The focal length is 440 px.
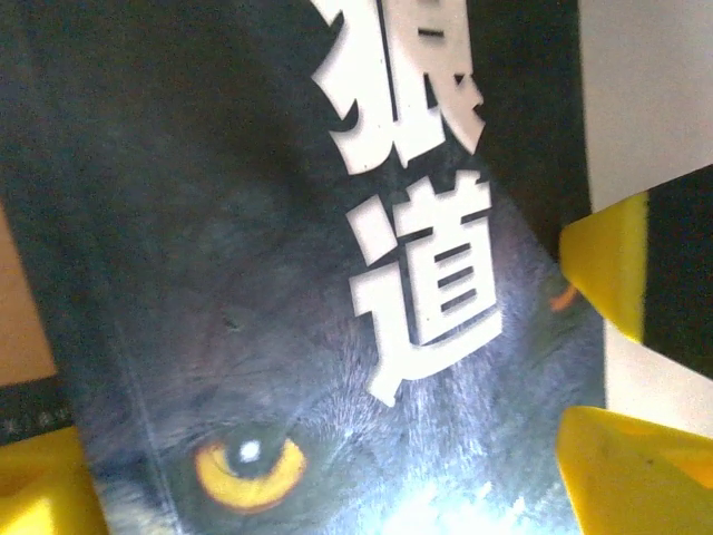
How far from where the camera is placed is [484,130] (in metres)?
0.10

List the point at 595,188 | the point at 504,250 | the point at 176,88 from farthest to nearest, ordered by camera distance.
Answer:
the point at 595,188
the point at 504,250
the point at 176,88

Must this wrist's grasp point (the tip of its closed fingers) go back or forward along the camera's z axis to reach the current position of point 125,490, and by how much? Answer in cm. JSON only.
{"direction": "back", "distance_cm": 2.6}

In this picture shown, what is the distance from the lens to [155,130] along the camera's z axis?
0.06 meters

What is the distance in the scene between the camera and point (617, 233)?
0.10m

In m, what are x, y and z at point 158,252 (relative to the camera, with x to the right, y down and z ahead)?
(-0.030, -0.002, 0.066)

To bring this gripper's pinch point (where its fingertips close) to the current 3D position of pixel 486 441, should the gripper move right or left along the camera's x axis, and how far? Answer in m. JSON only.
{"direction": "right", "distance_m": 0.033}

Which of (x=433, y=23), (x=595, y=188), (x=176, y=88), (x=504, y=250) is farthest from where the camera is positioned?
(x=595, y=188)

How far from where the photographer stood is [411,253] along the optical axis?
0.312 feet

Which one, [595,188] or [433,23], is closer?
[433,23]

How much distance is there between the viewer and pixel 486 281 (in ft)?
0.36

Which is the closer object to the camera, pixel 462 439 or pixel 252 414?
pixel 252 414

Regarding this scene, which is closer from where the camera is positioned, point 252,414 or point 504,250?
point 252,414

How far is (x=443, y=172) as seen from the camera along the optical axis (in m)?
0.10

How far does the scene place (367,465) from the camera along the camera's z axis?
92mm

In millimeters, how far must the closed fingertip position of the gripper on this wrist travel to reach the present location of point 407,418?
11

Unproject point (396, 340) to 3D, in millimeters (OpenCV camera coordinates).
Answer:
(8, 16, 95)

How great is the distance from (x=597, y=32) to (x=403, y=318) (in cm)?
12.2

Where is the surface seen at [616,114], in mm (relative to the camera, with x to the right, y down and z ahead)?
(90, -53, 150)

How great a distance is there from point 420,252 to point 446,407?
3.9 centimetres

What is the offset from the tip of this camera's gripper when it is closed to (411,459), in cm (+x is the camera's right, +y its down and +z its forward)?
(1.1, 0.9, 0.6)

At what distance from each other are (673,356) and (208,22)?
0.366 feet

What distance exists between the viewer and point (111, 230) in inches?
2.44

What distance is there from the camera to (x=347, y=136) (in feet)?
0.27

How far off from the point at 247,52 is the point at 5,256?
0.06 meters

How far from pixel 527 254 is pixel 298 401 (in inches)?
2.99

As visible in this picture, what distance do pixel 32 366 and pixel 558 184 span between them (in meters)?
0.14
